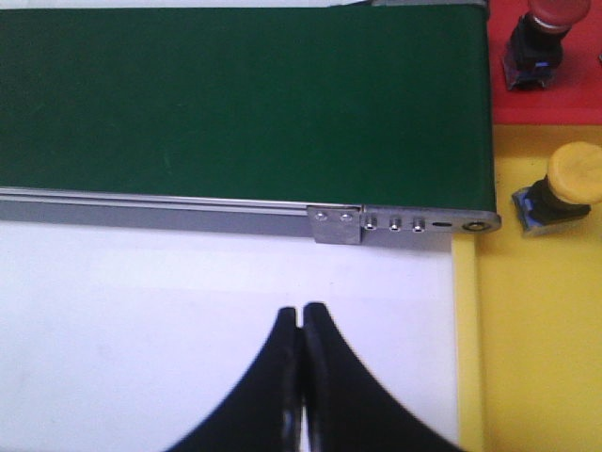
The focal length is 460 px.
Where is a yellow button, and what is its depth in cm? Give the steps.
Location: (576, 164)
Edge pixels: (574, 142), (574, 202)
Size in pixels = 202 - 142 = 60 px
Real size: about 3.6 cm
Distance from the camera = focal length * real size / size in pixels = 460 * 3.6 / 60 = 27.6 cm
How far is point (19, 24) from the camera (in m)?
0.363
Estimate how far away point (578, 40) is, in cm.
38.1
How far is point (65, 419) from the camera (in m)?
0.327
